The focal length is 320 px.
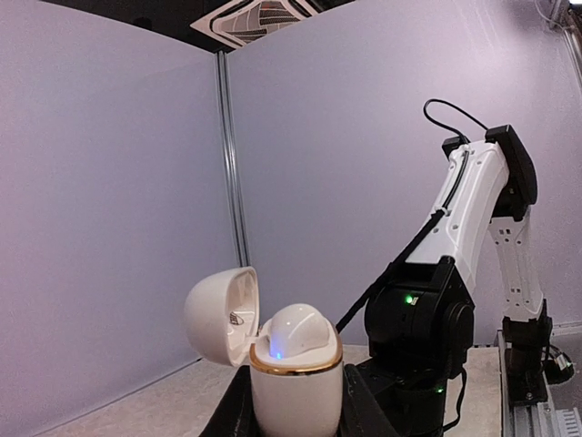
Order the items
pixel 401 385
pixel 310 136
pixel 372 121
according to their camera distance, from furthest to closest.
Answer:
pixel 310 136 → pixel 372 121 → pixel 401 385

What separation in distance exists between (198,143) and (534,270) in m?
0.885

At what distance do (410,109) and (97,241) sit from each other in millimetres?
790

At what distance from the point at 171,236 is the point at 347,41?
70.8 centimetres

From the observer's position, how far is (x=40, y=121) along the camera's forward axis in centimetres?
50.5

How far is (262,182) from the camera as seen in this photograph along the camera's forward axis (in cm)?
96.7

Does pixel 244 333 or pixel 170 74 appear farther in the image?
pixel 170 74

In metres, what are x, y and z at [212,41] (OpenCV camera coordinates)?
(-0.746, -1.661, 2.629)

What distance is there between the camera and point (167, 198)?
0.800 m

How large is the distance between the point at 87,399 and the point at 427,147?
97.0cm

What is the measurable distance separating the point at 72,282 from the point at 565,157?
3.639 feet

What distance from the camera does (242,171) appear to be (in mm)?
1004

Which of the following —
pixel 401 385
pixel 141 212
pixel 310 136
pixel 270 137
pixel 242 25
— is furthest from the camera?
pixel 242 25

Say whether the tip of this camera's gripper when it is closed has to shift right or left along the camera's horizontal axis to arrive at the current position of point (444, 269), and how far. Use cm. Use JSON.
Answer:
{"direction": "right", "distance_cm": 11.5}

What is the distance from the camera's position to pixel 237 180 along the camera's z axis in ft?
3.317

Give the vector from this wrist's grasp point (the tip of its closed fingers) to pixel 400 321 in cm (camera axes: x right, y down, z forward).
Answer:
(8.1, 2.7, 13.2)

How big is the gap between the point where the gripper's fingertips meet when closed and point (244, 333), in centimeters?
2.2

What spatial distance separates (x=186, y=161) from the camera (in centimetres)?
86.7

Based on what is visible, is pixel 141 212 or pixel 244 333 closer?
pixel 244 333

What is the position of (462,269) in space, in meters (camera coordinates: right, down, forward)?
(0.135, 0.040, 0.229)

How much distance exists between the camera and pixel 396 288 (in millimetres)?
250

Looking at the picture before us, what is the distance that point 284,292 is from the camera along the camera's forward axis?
3.152 feet

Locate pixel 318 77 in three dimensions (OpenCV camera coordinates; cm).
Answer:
(7.4, -39.5, 83.9)

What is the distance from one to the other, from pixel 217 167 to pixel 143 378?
2.119 feet

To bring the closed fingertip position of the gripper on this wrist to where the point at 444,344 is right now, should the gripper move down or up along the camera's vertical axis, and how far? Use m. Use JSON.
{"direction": "down", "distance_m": 0.042}

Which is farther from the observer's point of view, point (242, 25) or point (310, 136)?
point (242, 25)

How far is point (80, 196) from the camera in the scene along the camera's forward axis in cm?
58.8
